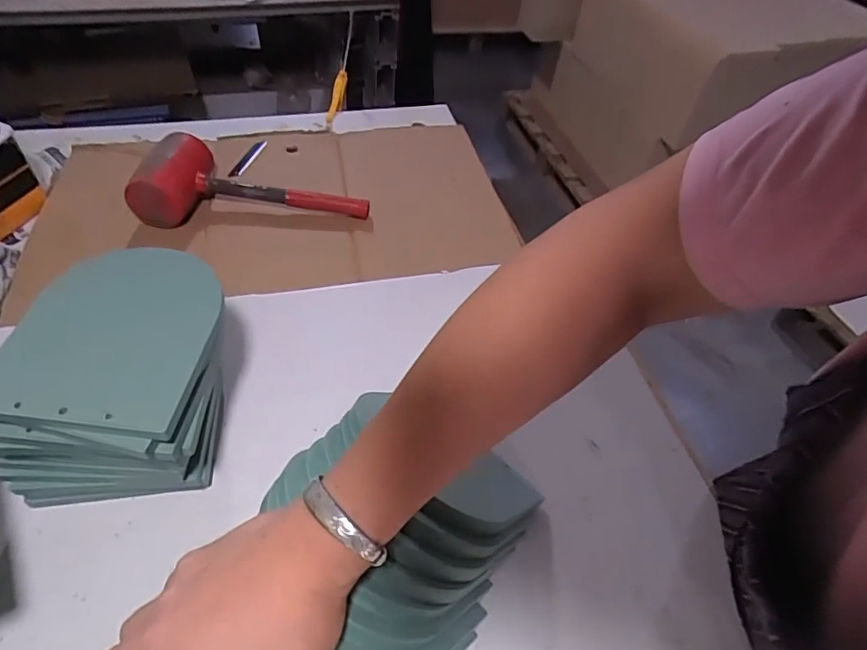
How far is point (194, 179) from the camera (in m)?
0.689
